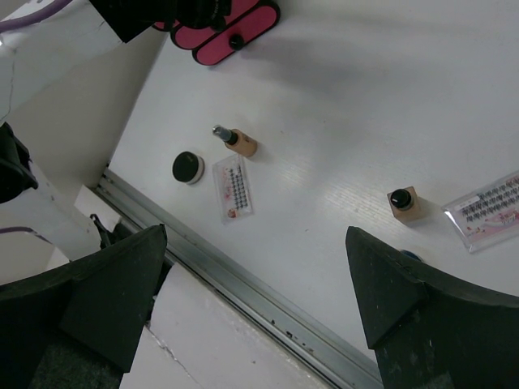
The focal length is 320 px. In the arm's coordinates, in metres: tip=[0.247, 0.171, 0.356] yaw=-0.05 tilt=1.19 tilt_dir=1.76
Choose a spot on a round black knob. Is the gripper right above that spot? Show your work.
Round black knob: pixel (401, 198)
Where the gripper would land: (388, 261)
Offset right in the image ~ 0.036 m
Offset up in the image ~ 0.064 m
Image right, in the arm's axes = (cos(yaw), sin(yaw)) = (cos(-0.05), sin(-0.05)) = (0.999, -0.050)
Image up, in the arm's axes = (-sin(yaw), cos(yaw)) = (0.050, 0.999)
Move = offset right * image right + offset up * image up = 0.036 * (0.999, -0.050) + 0.064 * (0.050, 0.999) = (0.039, 0.062) m
Goal = tip + move = (0.247, 0.171) + (0.039, 0.062) = (0.286, 0.233) m
Length of the move = sqrt(0.039**2 + 0.062**2) = 0.073 m
Lined up (within 0.02 m)? 0.073 >= 0.02, so no
